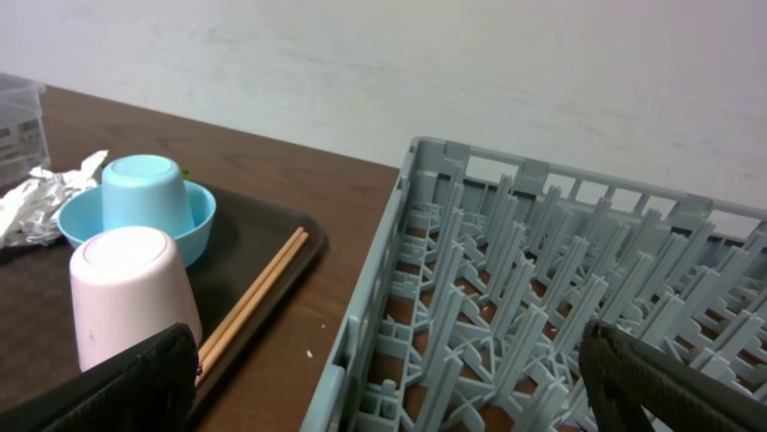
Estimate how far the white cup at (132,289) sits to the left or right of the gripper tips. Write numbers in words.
left by five inches
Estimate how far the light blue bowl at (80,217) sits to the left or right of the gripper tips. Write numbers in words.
left by ten inches
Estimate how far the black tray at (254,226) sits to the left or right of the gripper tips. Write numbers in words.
left by five inches
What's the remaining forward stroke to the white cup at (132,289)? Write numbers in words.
four inches
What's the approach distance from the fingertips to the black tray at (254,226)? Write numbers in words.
twelve inches
